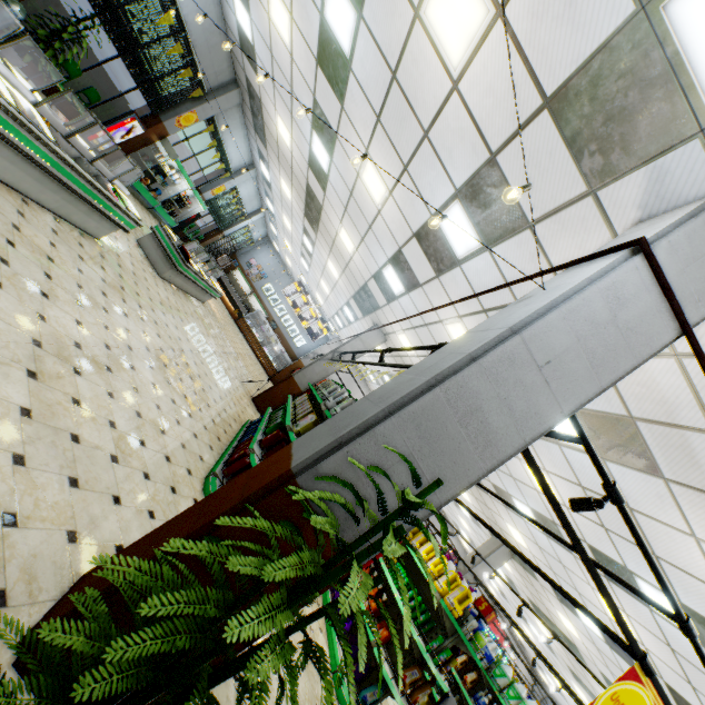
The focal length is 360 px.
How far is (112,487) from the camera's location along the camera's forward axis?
307 centimetres

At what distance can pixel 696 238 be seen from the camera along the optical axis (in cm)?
239

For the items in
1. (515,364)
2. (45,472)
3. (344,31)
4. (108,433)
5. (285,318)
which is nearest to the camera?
(515,364)

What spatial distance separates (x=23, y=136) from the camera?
3.85 m

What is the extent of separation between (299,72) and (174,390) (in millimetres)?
6795

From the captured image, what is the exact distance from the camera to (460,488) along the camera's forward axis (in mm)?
2089

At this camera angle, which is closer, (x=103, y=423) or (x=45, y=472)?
(x=45, y=472)

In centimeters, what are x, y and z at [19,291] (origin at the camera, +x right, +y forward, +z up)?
(-318, 341, 58)

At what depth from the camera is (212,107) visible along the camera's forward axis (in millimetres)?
11961

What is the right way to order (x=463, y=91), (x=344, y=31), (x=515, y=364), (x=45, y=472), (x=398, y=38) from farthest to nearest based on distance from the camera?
(x=344, y=31), (x=398, y=38), (x=463, y=91), (x=45, y=472), (x=515, y=364)

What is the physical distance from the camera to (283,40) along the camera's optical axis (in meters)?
7.20

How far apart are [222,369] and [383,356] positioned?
6014 millimetres

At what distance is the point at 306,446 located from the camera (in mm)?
2234

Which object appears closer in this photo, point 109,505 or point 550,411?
point 550,411

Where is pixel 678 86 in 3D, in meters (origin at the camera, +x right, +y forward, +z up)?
(2.19, 2.38, 1.78)

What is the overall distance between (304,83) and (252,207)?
1490 cm

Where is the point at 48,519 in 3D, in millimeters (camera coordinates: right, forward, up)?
(-1978, 2317, -1091)

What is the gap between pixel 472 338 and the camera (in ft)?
8.15

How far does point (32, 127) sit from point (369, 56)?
14.0ft

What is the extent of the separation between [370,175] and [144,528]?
6.68 metres

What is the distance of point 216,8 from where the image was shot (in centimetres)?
927

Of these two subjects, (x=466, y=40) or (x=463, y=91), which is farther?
(x=463, y=91)

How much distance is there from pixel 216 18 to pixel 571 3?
1070 cm
